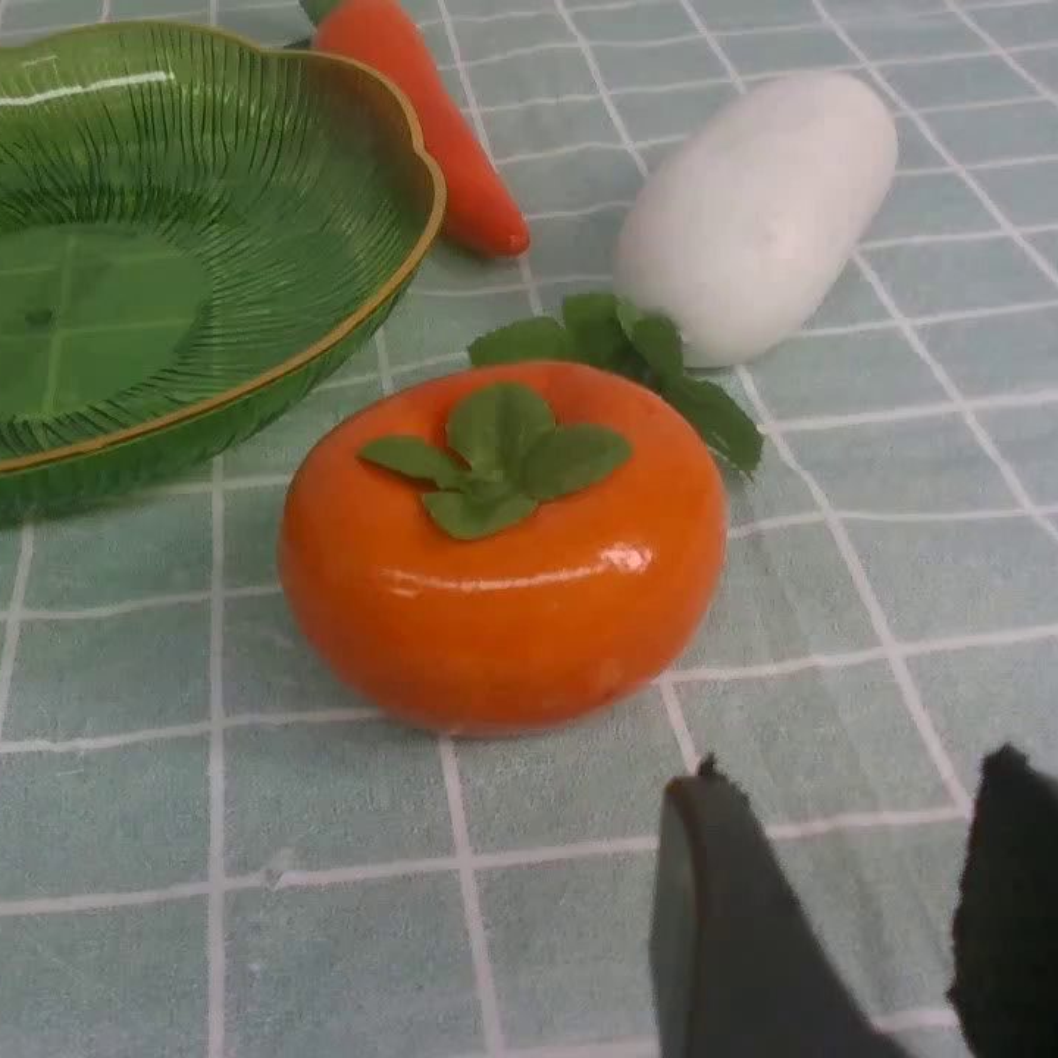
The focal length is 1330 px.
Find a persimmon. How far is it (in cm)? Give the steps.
Location: (504, 551)
Edge pixels: (280, 530), (723, 561)
Size in pixels = √((723 − 280)² + (561 − 530)²) = 444 px
True size ≈ 8.5 cm
Distance = focal length × true size / size in pixels = 1330 × 8.5 / 444 = 25.5 cm
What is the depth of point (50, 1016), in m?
0.240
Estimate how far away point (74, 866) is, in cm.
26.4
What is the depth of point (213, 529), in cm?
33.2
